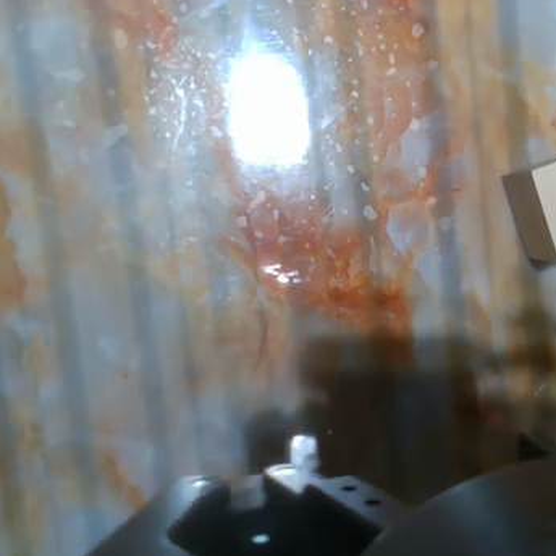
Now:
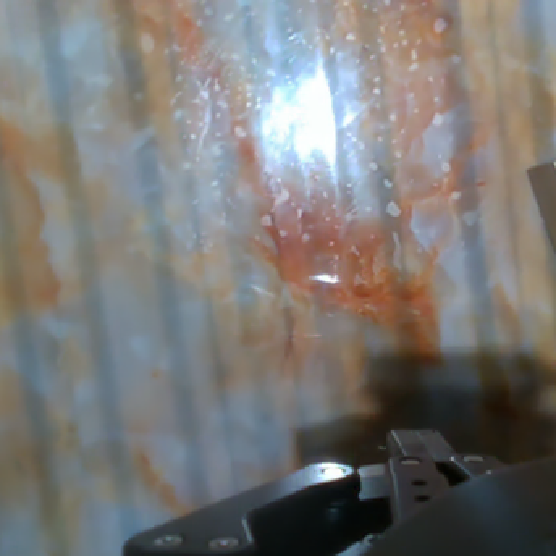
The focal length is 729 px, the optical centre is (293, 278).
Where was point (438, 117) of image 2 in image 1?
[415, 122]
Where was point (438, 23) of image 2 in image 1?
[416, 28]
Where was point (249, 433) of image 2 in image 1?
[220, 436]
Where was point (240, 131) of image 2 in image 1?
[215, 131]
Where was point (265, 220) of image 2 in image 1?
[241, 221]
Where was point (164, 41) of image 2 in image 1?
[138, 37]
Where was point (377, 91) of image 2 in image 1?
[355, 94]
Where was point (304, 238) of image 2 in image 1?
[280, 240]
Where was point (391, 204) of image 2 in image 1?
[368, 208]
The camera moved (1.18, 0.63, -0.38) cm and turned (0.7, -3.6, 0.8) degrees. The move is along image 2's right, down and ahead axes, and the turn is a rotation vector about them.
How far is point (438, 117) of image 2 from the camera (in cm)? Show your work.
Same point in image 1: (415, 122)
Lens distortion: small
Corrected for the turn = (415, 122) rotated by (-0.7, 3.6, -0.8) degrees = (460, 127)
Parallax in x = 460 - 438 = 22 px
Pixels from centre = 460 - 293 = 167 px
Depth = (focal length × move right - pixels from centre × move ahead) / parallax = (729 × 1.18 - 167 × (-0.38)) / 22 = (860.22 - (-63.46)) / 22 = 923.68 / 22 = 42.0 cm
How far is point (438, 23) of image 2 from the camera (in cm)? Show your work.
Same point in image 1: (416, 28)
Lens distortion: small
Corrected for the turn = (416, 28) rotated by (-0.7, 3.6, -0.8) degrees = (460, 33)
Parallax in x = 460 - 438 = 22 px
Pixels from centre = 460 - 293 = 167 px
Depth = (focal length × move right - pixels from centre × move ahead) / parallax = (729 × 1.18 - 167 × (-0.38)) / 22 = (860.22 - (-63.46)) / 22 = 923.68 / 22 = 42.0 cm
